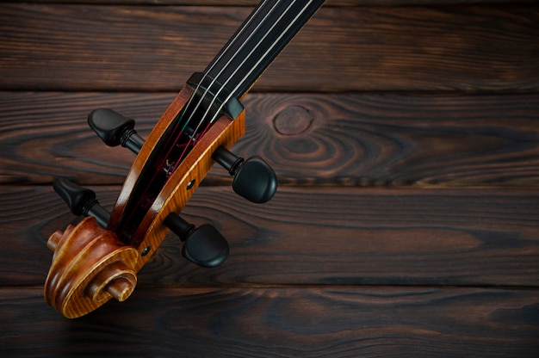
Tell me the distance between the camera and the black tuning peg at (248, 175).
Answer:
It's about 51.2 centimetres away.
Find the distance between the surface at (434, 284) and the camera.
Answer:
I'd say 60.1 centimetres.
Estimate the camera's range to the surface at (505, 237).
Answer:
The camera is 61.3 centimetres from the surface at (505, 237).
How far is the surface at (291, 284) from where the picture was taken?
Answer:
Depth: 60.0 centimetres.
Tell me the distance between the camera and the surface at (330, 62).
Answer:
Approximately 66.3 centimetres.
Distance, the black tuning peg at (248, 175) to the surface at (291, 284)?
Answer:
Somewhere around 11.3 centimetres.
